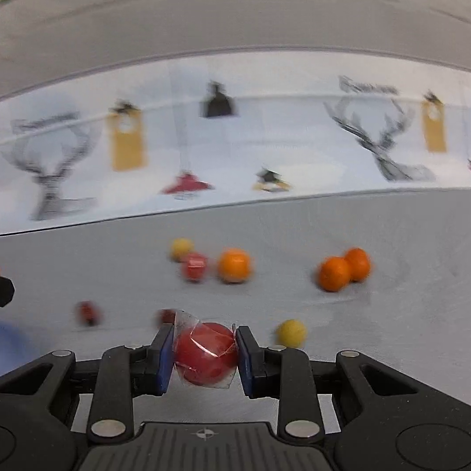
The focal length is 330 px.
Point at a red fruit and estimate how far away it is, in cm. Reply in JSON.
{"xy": [205, 351], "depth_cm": 12.5}
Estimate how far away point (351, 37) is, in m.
0.47
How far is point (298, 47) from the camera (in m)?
0.48
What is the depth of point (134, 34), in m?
0.47
